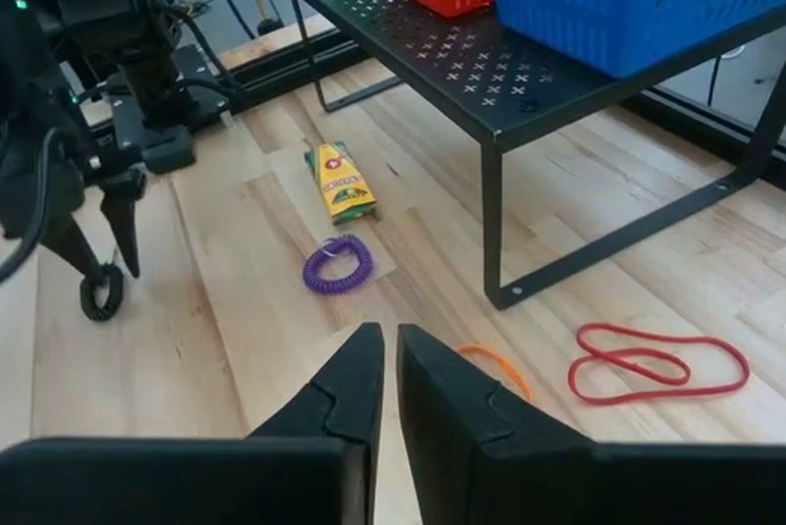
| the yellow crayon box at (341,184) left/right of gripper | left |
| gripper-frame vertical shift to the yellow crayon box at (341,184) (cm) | 2.8 down |
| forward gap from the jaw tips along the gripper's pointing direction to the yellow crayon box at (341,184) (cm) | 30.1 |
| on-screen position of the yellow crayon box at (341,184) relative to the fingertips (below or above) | above |
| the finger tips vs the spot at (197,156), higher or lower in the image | lower |
